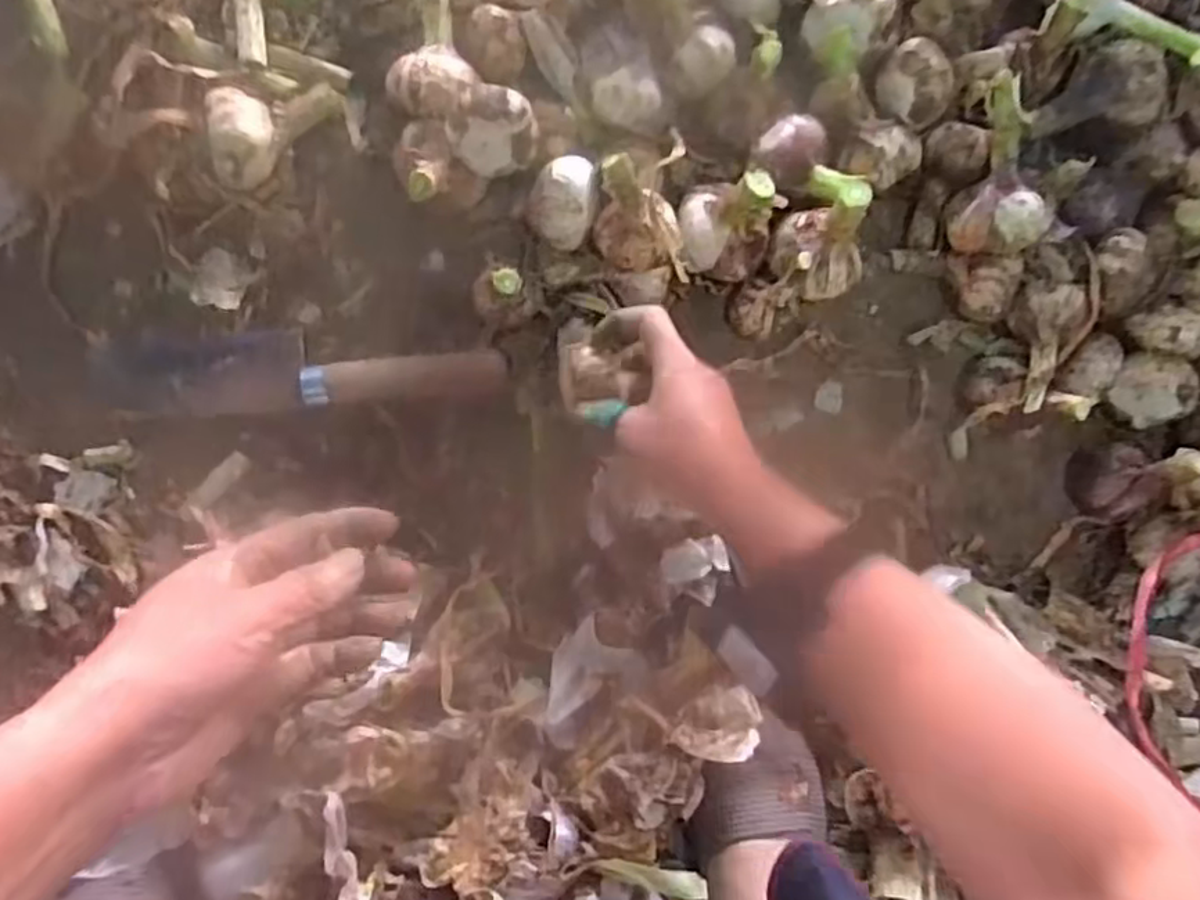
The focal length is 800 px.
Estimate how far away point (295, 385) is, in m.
0.476
